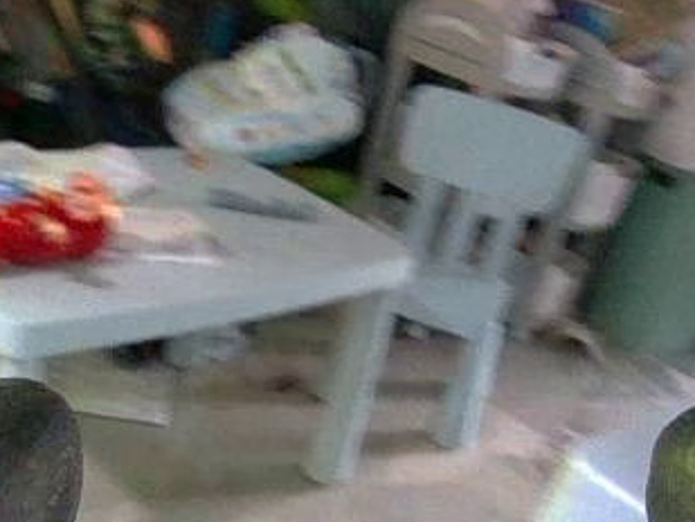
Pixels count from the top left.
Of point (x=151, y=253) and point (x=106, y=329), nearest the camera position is point (x=106, y=329).
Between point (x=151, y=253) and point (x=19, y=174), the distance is 0.273m.
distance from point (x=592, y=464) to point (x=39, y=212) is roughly 0.782m
